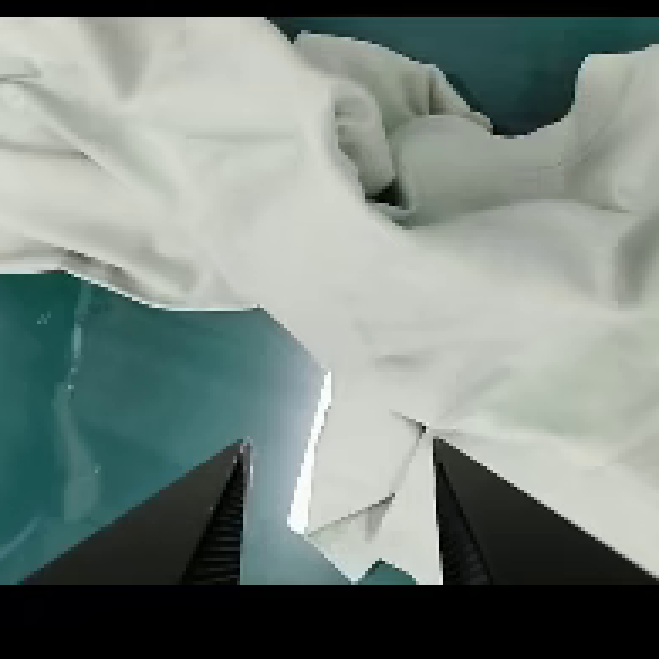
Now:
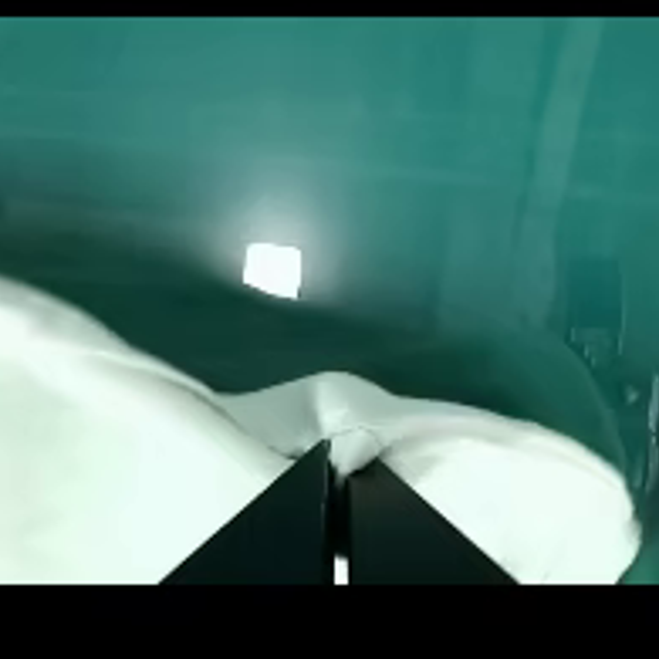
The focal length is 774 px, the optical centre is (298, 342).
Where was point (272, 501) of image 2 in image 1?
on the gripper
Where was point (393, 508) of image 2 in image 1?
on the gripper
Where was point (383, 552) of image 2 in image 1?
on the gripper
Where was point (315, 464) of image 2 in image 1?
on the gripper
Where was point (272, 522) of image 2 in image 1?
on the gripper
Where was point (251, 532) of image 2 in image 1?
on the gripper
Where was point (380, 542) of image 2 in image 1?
on the gripper
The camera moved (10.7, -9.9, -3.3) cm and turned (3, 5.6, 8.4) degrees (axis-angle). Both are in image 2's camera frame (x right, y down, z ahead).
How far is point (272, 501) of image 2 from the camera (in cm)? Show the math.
Same point in image 1: it moves with the camera, so can't triangulate
Depth ≈ 13.3 cm
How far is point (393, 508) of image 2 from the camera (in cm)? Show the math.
Same point in image 1: it moves with the camera, so can't triangulate
Depth ≈ 12.8 cm
